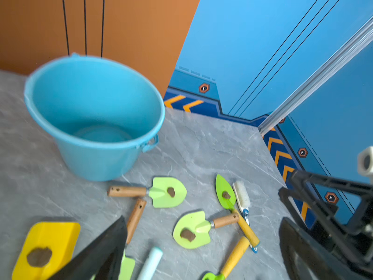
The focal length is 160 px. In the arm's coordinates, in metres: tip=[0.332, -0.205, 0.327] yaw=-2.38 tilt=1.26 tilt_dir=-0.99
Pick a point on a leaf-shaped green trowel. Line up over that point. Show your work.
Leaf-shaped green trowel: pixel (221, 186)
Where the gripper would land: (121, 271)
Offset right in the image ≈ 0.234 m
Offset up in the image ≈ 0.212 m
Image right, in the arm's axes = (cos(yaw), sin(yaw)) = (cos(-2.38), sin(-2.38)) = (-0.724, -0.690)
Image up, in the arm's axes = (-sin(yaw), cos(yaw)) = (0.690, -0.724)
Move = offset right * image right + offset up * image up = 0.234 * (-0.724, -0.690) + 0.212 * (0.690, -0.724) = (-0.023, -0.315) m
Goal = tip + move = (0.332, -0.205) + (-0.023, -0.315) = (0.309, -0.520) m
Distance to move = sqrt((-0.023)^2 + (-0.315)^2) = 0.316 m
Lined up to begin with (within 0.02 m)? 0.316 >= 0.02, so no
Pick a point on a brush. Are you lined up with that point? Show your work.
Brush: pixel (242, 196)
Where the gripper would land: (121, 271)
Offset right in the image ≈ 0.297 m
Offset up in the image ≈ 0.185 m
Image right, in the arm's axes = (cos(yaw), sin(yaw)) = (cos(-2.38), sin(-2.38)) = (-0.724, -0.690)
Image up, in the arm's axes = (-sin(yaw), cos(yaw)) = (0.690, -0.724)
Move = offset right * image right + offset up * image up = 0.297 * (-0.724, -0.690) + 0.185 * (0.690, -0.724) = (-0.087, -0.339) m
Goal = tip + move = (0.332, -0.205) + (-0.087, -0.339) = (0.245, -0.544) m
Distance to move = sqrt((-0.087)^2 + (-0.339)^2) = 0.350 m
Lined up (within 0.02 m)? 0.350 >= 0.02, so no
